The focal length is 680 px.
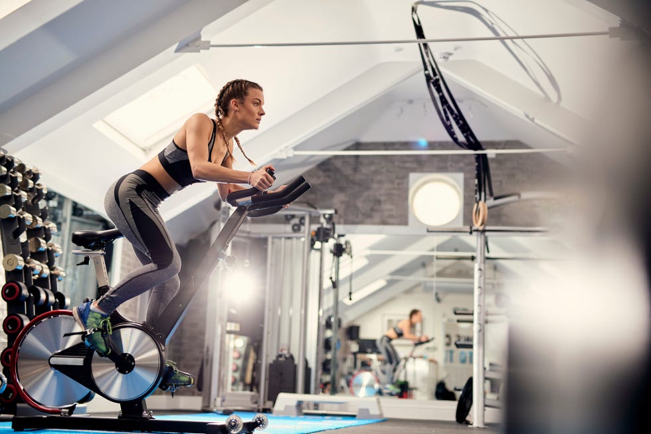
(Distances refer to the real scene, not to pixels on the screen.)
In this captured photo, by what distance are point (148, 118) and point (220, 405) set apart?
3.22 metres

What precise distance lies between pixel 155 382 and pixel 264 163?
18.3 ft

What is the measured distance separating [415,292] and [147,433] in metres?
6.91

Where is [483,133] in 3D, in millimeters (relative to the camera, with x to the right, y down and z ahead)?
(2111, -1116, 9070)

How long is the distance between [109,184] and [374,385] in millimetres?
4557

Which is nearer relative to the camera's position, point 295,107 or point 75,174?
point 75,174

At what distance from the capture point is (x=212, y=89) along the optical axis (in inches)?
259

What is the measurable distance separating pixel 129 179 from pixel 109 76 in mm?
2449

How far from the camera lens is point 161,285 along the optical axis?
270cm

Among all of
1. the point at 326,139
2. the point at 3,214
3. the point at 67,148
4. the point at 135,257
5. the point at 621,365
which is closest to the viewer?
the point at 621,365

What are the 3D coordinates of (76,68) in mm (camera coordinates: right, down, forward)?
(-1725, -1029, 4699)

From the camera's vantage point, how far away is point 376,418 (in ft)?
22.5

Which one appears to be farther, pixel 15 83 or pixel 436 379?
pixel 436 379

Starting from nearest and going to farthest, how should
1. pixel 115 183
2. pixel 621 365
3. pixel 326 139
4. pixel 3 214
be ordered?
pixel 621 365 < pixel 115 183 < pixel 3 214 < pixel 326 139

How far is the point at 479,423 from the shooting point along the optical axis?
5.91 metres

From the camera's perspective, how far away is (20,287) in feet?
12.0

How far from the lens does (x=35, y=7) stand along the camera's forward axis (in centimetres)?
392

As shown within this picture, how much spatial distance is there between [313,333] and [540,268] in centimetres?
774

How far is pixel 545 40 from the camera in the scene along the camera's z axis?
20.4ft

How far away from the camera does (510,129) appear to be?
8805 millimetres

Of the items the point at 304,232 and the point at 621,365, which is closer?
the point at 621,365

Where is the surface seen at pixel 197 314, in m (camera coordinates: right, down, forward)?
(-1.69, 1.30, 8.96)

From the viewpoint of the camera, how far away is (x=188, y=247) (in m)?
8.95
